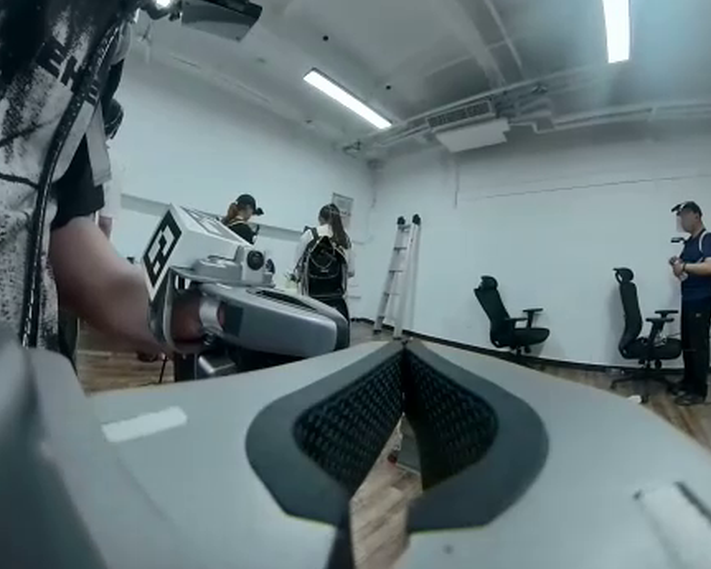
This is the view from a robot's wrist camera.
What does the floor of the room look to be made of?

Wood or wood-look planks

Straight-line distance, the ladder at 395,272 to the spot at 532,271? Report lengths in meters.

about 2.03 m

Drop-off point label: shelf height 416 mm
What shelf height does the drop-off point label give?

The label gives a shelf height of 416 mm.

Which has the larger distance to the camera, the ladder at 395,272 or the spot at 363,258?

the spot at 363,258

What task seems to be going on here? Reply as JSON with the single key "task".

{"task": "a person is holding or operating a hand-held gripper device in a room with other people"}

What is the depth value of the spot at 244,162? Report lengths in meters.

about 2.98 m

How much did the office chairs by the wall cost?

Can't tell from the photo

